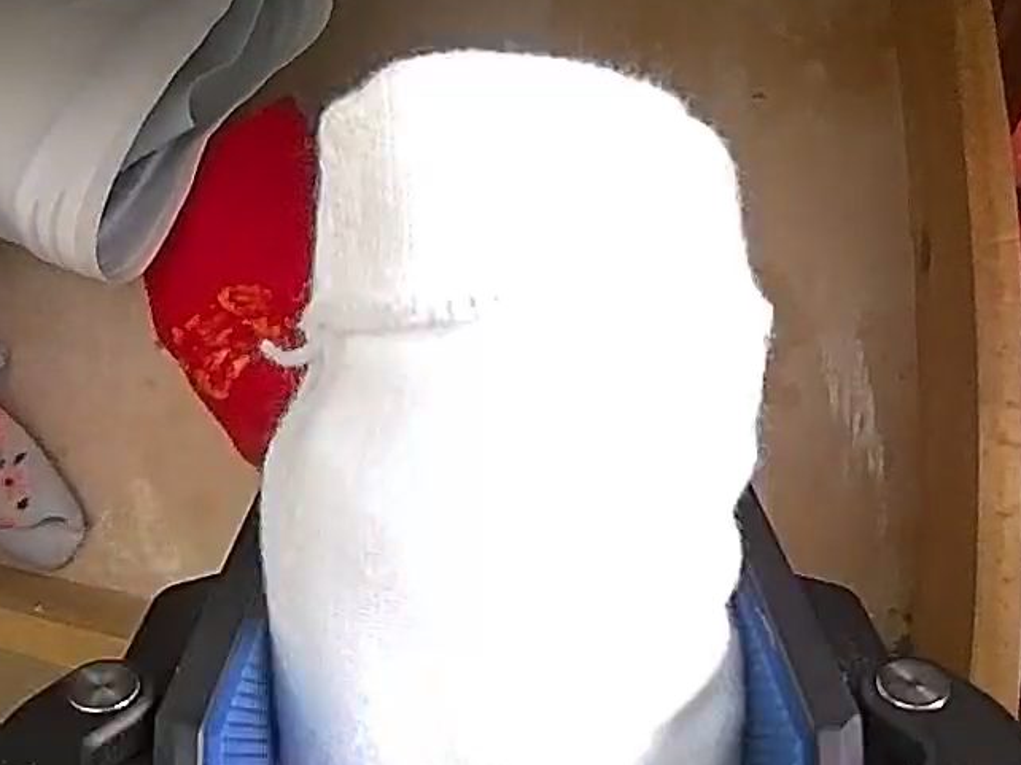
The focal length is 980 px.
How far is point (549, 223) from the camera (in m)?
0.085
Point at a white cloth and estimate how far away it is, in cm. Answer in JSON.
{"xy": [512, 457], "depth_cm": 8.2}
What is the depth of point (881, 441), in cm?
21.8
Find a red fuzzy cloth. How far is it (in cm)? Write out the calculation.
Position in the image: (231, 277)
Endpoints: (211, 413), (248, 110)
Apparent size = √((248 − 211)² + (413 − 110)²) = 305 px
Physical size ≈ 7.3 cm
Depth = focal length × physical size / apparent size = 980 × 7.3 / 305 = 23.5 cm
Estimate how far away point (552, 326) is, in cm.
8.3
